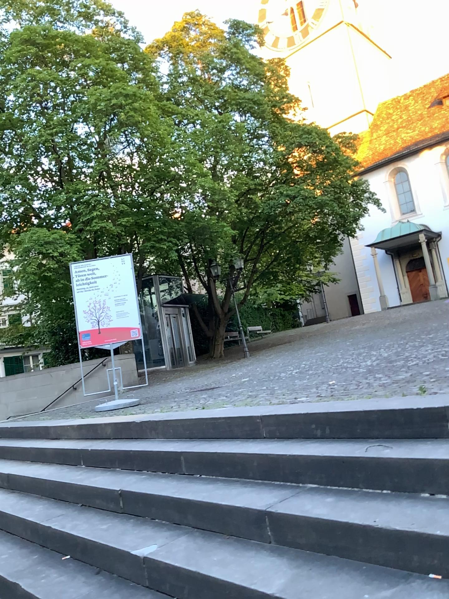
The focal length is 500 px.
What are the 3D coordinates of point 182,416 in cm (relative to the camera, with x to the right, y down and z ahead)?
(-31, 94, 376)

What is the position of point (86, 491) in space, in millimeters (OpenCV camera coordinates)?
(-954, 1382, 3455)

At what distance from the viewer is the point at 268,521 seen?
2.18 metres

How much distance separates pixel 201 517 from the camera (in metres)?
2.51

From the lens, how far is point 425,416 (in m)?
2.32

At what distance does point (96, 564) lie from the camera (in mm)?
2689

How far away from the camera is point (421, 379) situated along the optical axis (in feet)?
12.3

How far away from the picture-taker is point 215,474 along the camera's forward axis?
2865mm

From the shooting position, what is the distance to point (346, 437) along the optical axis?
2.53 meters

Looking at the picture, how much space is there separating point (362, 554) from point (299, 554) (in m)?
0.26

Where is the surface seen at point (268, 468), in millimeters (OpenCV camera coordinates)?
(239, 917, 2600)

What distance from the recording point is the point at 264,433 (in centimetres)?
301

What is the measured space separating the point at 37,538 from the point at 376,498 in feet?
7.47

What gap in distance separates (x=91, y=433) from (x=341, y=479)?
2746 mm

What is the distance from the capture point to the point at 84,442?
428 centimetres
